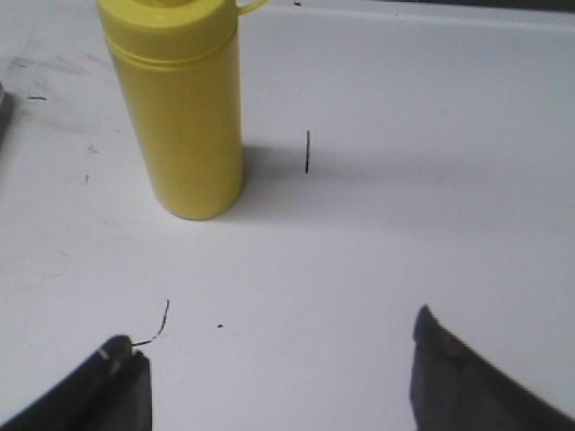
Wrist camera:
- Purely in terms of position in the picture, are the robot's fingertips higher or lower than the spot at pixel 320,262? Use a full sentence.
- In the picture, the robot's fingertips appear lower than the spot at pixel 320,262.
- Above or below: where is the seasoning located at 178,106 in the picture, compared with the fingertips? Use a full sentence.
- The seasoning located at 178,106 appears above the fingertips in the picture.
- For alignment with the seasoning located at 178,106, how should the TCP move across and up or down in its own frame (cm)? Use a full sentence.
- In the tool frame, pointing the fingers straight at the seasoning located at 178,106 calls for a shift of 4.7 cm left and 3.3 cm up.
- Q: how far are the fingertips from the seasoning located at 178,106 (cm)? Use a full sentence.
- The gap from the gripper tips to the seasoning located at 178,106 is around 17.5 cm.
